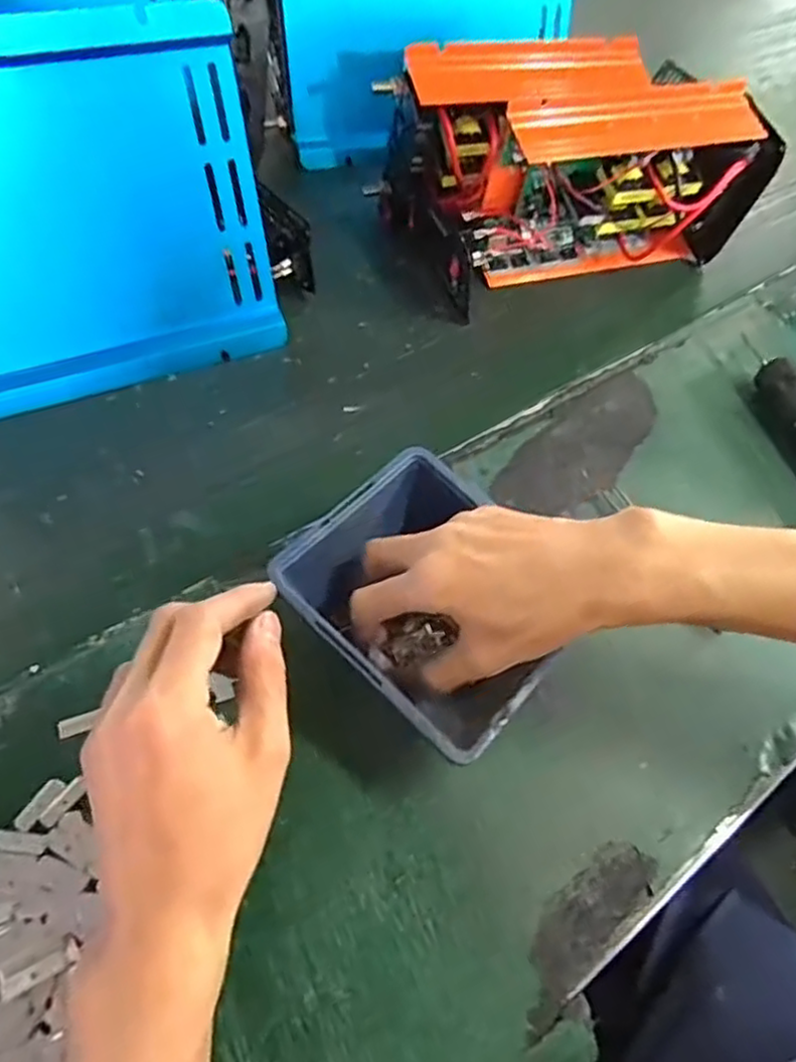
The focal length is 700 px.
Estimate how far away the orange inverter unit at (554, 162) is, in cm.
61.8
